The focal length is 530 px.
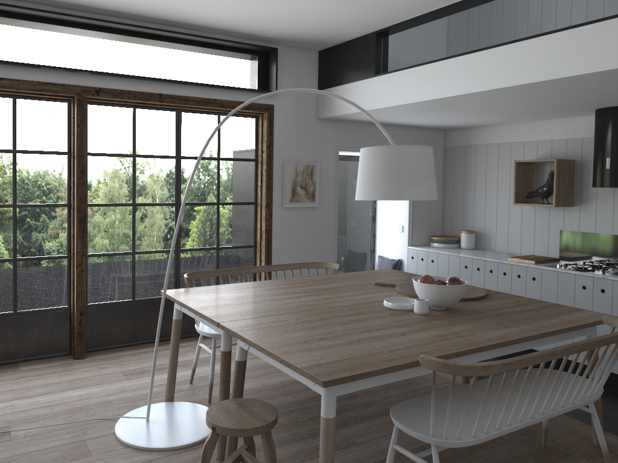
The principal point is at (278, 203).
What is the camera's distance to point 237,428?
88.0 inches

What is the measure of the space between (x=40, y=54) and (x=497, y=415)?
407 centimetres

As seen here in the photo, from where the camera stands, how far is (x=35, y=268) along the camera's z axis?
4.35m

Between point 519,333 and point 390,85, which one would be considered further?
point 390,85

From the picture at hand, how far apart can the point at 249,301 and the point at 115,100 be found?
7.52ft

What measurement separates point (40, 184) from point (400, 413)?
3.35 meters

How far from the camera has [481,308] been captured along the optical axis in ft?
10.4

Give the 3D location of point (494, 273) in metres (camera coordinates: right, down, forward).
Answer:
(2.13, 0.70, 5.26)

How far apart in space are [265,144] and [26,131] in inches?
83.7

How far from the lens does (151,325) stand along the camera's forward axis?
4865 mm

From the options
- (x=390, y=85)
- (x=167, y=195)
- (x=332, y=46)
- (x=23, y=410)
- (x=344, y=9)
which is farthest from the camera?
(x=332, y=46)

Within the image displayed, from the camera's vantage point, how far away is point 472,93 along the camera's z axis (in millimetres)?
3877

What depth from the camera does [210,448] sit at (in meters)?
2.31

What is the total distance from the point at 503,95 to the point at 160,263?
3.20 metres

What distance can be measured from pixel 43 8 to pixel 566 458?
4.66 metres

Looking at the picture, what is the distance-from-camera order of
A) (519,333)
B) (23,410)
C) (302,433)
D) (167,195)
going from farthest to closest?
1. (167,195)
2. (23,410)
3. (302,433)
4. (519,333)

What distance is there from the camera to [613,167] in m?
4.44

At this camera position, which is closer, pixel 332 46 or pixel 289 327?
pixel 289 327

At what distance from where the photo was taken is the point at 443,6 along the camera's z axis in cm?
407

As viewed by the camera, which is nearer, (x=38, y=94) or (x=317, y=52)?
(x=38, y=94)

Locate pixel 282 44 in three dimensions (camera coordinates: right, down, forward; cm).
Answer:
(3, -156, 527)

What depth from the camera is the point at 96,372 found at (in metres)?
4.10

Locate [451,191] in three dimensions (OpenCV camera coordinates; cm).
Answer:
(209, -14, 643)
